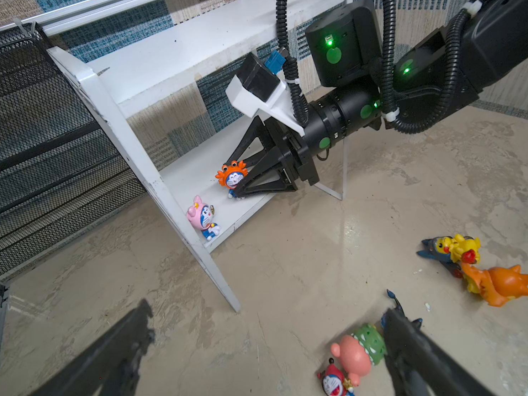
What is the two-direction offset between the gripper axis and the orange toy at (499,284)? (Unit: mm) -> right 304 mm, then down 156 mm
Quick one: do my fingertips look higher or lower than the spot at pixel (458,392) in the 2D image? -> higher
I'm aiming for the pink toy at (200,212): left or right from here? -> left
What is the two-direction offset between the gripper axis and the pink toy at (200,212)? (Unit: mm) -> left 70 mm, then down 56 mm
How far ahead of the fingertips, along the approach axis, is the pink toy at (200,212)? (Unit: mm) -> approximately 166 mm
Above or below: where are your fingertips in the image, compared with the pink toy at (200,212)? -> below
